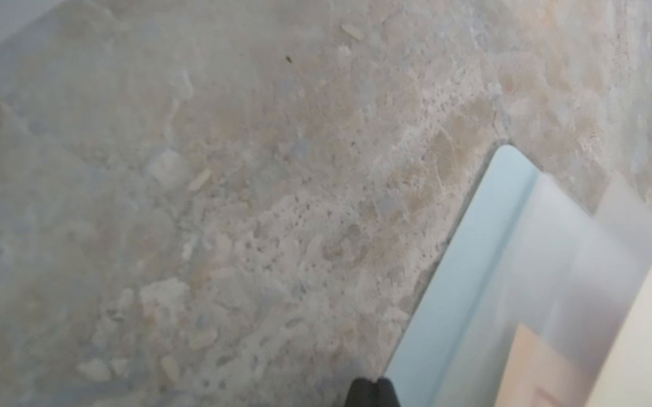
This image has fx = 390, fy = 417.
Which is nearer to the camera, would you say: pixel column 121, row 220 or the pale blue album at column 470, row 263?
Pixel column 121, row 220
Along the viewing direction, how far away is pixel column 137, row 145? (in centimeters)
About 8.7 centimeters
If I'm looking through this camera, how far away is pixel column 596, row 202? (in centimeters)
About 13.6 centimeters
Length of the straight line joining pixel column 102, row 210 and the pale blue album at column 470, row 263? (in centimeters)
About 9.3 centimeters
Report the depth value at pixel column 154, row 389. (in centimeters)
About 8.7 centimeters
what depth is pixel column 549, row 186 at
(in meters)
About 0.127 meters
